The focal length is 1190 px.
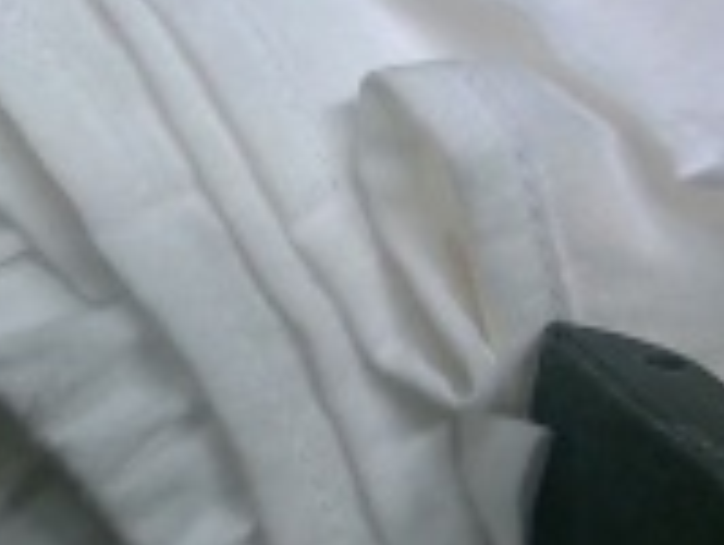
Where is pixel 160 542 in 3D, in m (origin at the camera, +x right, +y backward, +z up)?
(-0.016, -0.094, -0.022)

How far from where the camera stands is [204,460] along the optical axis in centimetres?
9.8

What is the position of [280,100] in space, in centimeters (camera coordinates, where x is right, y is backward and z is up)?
(-0.8, -11.0, 1.5)

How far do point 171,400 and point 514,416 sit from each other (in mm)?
29

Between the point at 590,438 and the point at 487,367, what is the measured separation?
0.011m

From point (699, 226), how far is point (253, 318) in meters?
0.046

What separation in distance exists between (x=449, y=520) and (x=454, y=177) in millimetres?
29

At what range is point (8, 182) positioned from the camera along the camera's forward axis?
0.328ft

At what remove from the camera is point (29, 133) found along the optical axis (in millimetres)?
98

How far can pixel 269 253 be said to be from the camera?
0.329ft

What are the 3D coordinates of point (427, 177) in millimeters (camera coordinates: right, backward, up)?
(5, -109, 8)

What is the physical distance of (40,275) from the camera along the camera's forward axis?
10.0cm

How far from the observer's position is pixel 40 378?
9.5 centimetres

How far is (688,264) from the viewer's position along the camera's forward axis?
4.77 inches

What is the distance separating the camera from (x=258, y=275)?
10.0cm

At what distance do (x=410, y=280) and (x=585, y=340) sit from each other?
15mm

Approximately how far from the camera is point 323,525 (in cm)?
9.7
